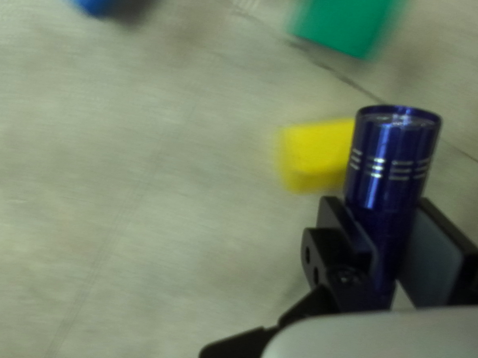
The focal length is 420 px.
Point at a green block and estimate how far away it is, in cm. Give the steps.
Pixel: (343, 24)
Edge pixels: (292, 29), (386, 29)
Size in pixels = 386 - 292 = 94 px
True size: about 4.6 cm
Distance from the camera = focal length * true size / size in pixels = 420 * 4.6 / 94 = 20.6 cm
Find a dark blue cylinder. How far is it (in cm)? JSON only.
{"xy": [396, 130], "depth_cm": 13.6}
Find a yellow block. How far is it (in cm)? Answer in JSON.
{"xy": [314, 142], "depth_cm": 22.9}
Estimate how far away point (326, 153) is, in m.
0.229
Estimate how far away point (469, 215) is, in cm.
30.5
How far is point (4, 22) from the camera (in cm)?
21.0
